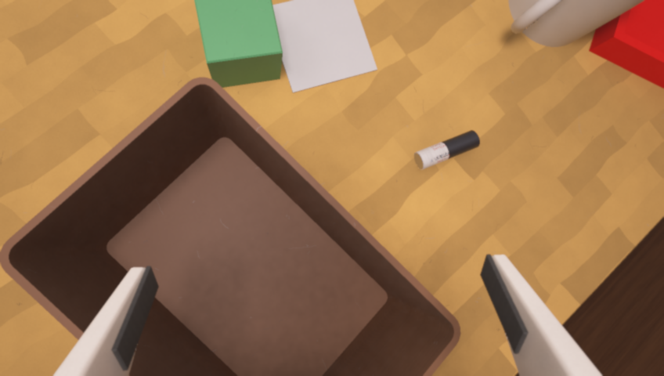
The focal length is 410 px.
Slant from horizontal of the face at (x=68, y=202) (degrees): 89°
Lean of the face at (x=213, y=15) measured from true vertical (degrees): 90°
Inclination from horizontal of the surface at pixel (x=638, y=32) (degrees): 0°
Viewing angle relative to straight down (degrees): 11°
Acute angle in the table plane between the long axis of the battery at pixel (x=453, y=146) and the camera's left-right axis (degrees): 22°
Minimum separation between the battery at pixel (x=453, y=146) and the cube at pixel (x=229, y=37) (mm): 115 mm
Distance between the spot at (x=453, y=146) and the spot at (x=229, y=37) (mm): 176 mm
